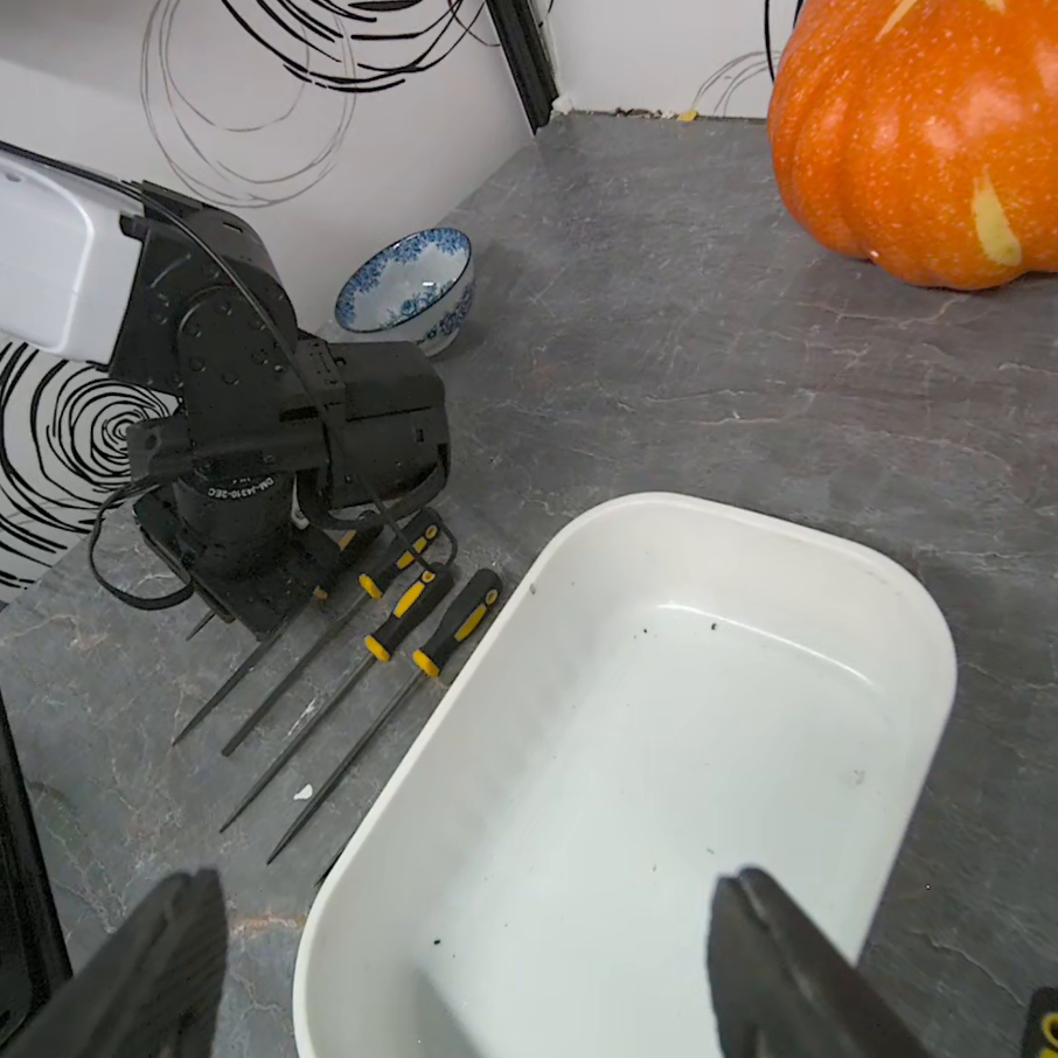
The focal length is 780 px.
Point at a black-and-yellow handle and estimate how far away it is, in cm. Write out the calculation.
Pixel: (452, 627)
Edges: (424, 672), (498, 574)
Span in pixels = sqrt((498 - 424)**2 + (672 - 574)**2) = 123 px
Real span ~ 6.1 cm
Depth = focal length * real span / span in pixels = 780 * 6.1 / 123 = 38.7 cm
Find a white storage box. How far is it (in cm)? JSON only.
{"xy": [693, 710], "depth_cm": 34.1}
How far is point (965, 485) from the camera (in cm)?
36.2
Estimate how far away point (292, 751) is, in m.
0.423
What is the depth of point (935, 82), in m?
0.361
